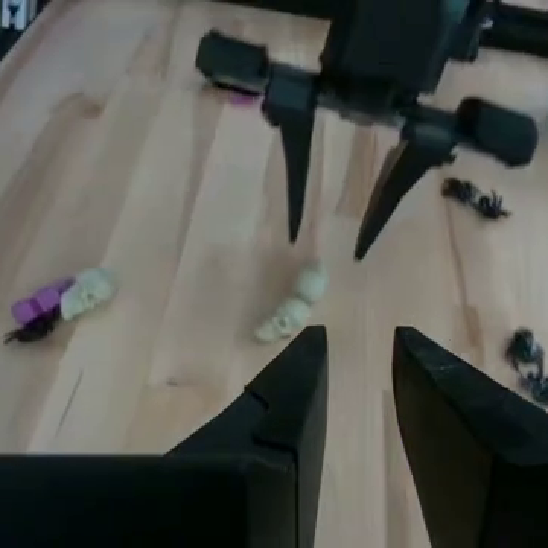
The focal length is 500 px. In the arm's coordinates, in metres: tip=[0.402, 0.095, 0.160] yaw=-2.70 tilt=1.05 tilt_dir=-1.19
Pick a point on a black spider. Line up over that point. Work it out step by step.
Black spider: at (34, 332)
Going straight down, the gripper lands at: (307, 527)
Error right in the image: about -0.152 m
Error up in the image: about 0.087 m
Image right, in the arm's axes = (cos(yaw), sin(yaw)) = (cos(-2.70), sin(-2.70)) = (-0.904, -0.427)
Image up, in the arm's axes = (-sin(yaw), cos(yaw)) = (0.427, -0.904)
Move = error right * image right + error up * image up = -0.152 * (-0.904, -0.427) + 0.087 * (0.427, -0.904) = (0.175, -0.014) m
New position = tip + move = (0.402, 0.095) + (0.175, -0.014) = (0.577, 0.081) m
Length of the move = sqrt(0.175^2 + (-0.014)^2) = 0.176 m
Lined up to begin with (within 0.02 m)? 0.176 >= 0.02, so no
